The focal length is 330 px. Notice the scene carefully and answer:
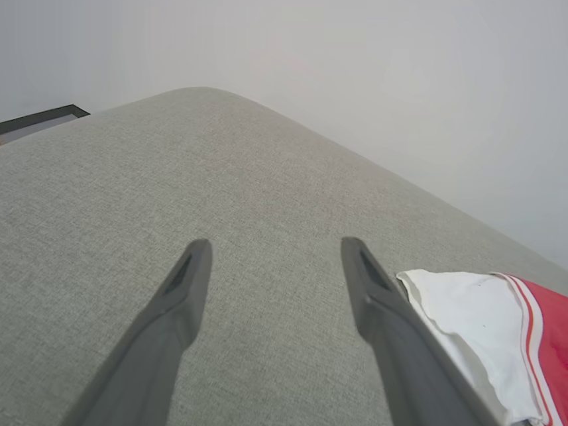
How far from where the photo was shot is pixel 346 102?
678mm

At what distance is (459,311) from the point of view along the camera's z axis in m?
0.283

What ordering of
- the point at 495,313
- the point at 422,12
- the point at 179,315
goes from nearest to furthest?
the point at 179,315 < the point at 495,313 < the point at 422,12

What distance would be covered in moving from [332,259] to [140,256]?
14.8 cm

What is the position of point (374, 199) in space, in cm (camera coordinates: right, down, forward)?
(9.7, -1.5, 35.8)

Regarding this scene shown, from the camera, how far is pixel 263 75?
27.47 inches

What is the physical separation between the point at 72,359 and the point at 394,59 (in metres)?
0.652

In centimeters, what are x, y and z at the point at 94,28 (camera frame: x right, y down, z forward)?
(-44.8, -43.4, 72.8)

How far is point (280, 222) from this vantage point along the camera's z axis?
287 millimetres

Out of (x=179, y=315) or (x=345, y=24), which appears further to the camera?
(x=345, y=24)

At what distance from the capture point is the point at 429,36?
564 mm

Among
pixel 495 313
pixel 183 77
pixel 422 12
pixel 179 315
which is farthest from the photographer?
pixel 183 77

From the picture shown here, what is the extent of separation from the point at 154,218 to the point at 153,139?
11.5 centimetres

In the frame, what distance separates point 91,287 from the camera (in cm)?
20.2

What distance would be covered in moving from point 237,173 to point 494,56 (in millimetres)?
529

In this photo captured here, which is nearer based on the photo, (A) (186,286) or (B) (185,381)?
(A) (186,286)

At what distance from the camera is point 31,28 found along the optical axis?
0.642 m

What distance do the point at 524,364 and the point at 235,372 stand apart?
0.759 ft

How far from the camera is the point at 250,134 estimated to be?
39.2 centimetres

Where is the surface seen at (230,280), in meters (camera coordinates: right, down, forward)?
(-0.038, 0.047, 0.233)

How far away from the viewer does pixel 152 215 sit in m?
0.250

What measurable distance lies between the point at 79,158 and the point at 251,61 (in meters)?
0.515

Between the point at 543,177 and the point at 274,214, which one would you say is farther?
the point at 543,177
